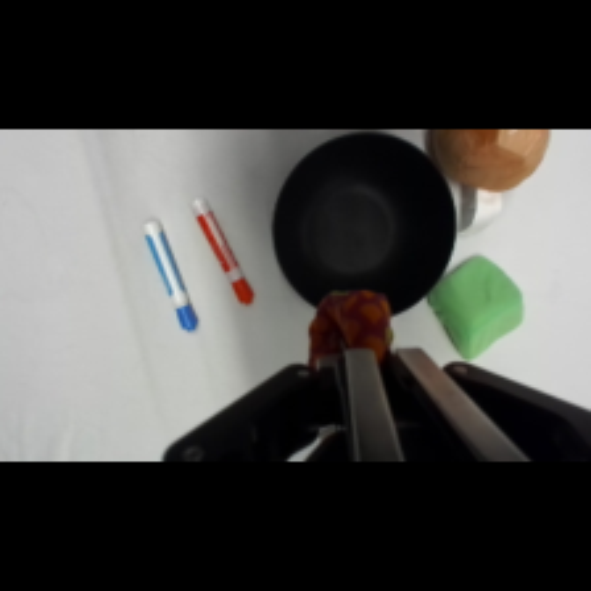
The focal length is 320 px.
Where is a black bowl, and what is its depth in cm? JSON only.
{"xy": [373, 212], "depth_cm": 36.0}
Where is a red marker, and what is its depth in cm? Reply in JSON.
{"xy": [207, 217], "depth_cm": 34.0}
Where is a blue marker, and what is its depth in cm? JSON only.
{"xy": [159, 244], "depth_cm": 34.1}
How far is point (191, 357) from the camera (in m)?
0.376
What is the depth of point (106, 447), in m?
0.385
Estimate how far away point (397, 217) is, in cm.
35.9
